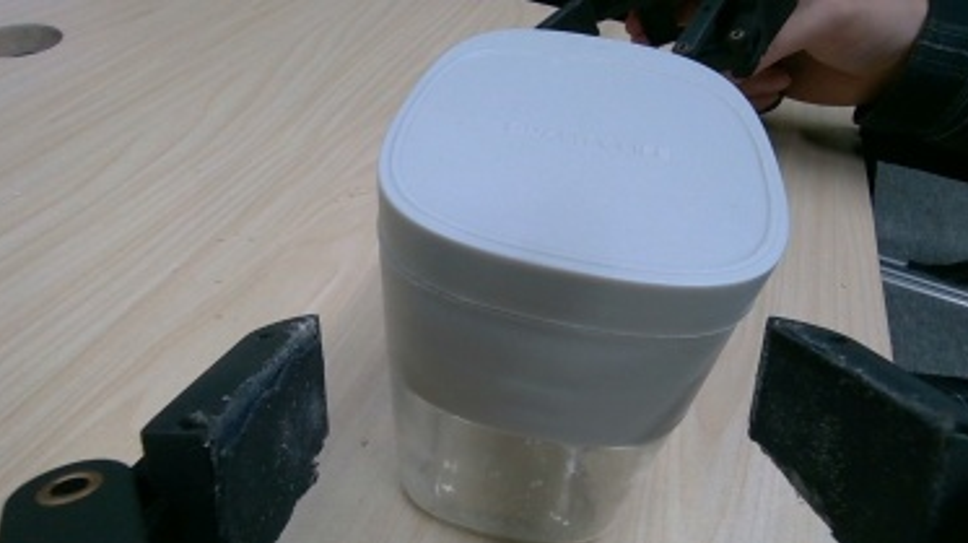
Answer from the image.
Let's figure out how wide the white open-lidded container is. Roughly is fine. about 7 cm
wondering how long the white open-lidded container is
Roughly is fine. about 14 cm
